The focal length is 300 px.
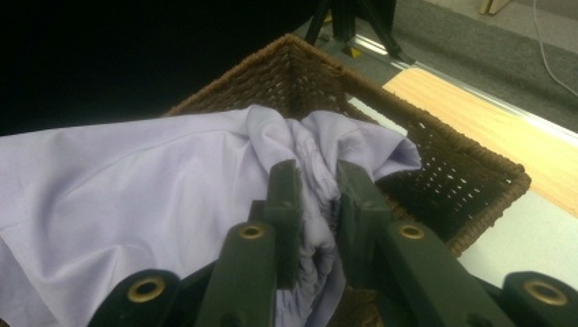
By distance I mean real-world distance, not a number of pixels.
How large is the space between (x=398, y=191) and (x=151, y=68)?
37.12 inches

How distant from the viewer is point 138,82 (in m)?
0.97

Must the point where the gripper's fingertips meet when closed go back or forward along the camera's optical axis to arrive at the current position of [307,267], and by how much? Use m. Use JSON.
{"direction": "back", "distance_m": 0.025}

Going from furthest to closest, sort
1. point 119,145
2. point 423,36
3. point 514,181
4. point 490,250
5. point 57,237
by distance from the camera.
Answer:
point 423,36 > point 490,250 > point 514,181 > point 119,145 > point 57,237

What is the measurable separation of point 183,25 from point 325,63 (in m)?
0.86

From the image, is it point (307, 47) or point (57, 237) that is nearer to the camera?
point (57, 237)

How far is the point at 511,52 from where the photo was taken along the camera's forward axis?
4.142ft

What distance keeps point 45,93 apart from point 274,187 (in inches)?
38.86

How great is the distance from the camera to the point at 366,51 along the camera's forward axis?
1.42 meters

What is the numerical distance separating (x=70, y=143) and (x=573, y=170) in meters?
0.47

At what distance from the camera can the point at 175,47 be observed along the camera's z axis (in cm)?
100.4

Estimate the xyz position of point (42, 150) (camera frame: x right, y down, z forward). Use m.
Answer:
(-0.144, -0.008, 0.172)

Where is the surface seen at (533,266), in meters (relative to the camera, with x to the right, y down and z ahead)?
(0.225, 0.095, 0.270)

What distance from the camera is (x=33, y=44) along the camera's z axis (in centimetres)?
72.2

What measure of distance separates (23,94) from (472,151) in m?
1.00

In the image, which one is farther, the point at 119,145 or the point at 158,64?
the point at 158,64

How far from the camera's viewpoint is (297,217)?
0.08 m

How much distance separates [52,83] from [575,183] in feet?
3.58

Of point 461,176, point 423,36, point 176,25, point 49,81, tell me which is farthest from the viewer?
point 423,36

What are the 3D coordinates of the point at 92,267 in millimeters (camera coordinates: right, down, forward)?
(-92, 49, 138)

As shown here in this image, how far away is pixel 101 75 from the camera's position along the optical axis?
2.878 ft

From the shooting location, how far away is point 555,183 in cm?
32.4

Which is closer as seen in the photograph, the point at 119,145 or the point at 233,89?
the point at 119,145

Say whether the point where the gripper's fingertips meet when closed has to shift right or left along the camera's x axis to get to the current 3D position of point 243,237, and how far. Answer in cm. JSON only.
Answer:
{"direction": "left", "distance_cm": 1.9}

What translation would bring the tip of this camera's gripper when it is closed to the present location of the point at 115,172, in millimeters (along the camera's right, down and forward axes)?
(-102, -2, 47)

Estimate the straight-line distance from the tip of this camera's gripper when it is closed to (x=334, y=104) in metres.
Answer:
0.23

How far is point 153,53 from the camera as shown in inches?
37.65
